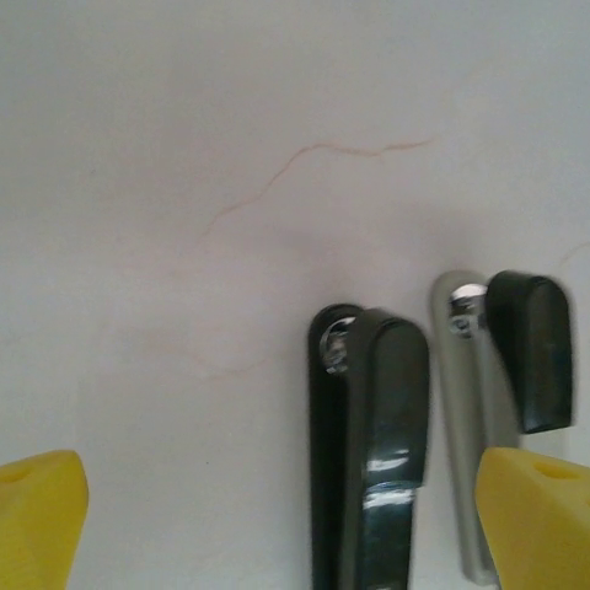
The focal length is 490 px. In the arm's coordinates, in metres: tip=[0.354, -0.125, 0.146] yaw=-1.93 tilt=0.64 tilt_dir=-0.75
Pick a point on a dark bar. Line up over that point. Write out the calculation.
Dark bar: pixel (371, 455)
Going straight down, the gripper lands at: (203, 410)
Gap right in the image ≈ 0.054 m
Gap up in the image ≈ -0.013 m
Image right, in the arm's axes = (cos(yaw), sin(yaw)) = (cos(-1.93), sin(-1.93)) = (-0.352, -0.936)
Image up, in the arm's axes = (-sin(yaw), cos(yaw)) = (0.936, -0.352)
Move = gap right × image right + gap up × image up = 0.054 × (-0.352, -0.936) + (-0.013) × (0.936, -0.352) = (-0.031, -0.046) m
Target = tip + move = (0.354, -0.125) + (-0.031, -0.046) = (0.323, -0.171) m
Distance to move = √((-0.031)² + (-0.046)²) = 0.055 m
Lined up already (within 0.02 m)? 0.055 ≥ 0.02, so no
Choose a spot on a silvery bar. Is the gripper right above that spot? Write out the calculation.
Silvery bar: pixel (467, 430)
Going straight down, the gripper lands at: (203, 410)
Gap right in the image ≈ 0.128 m
Gap up in the image ≈ -0.014 m
Image right, in the arm's axes = (cos(yaw), sin(yaw)) = (cos(-1.93), sin(-1.93)) = (-0.352, -0.936)
Image up, in the arm's axes = (-sin(yaw), cos(yaw)) = (0.936, -0.352)
Move = gap right × image right + gap up × image up = 0.128 × (-0.352, -0.936) + (-0.014) × (0.936, -0.352) = (-0.058, -0.115) m
Target = tip + move = (0.354, -0.125) + (-0.058, -0.115) = (0.296, -0.240) m
Distance to move = √((-0.058)² + (-0.115)²) = 0.129 m
Lined up (within 0.02 m)? 0.129 ≥ 0.02, so no
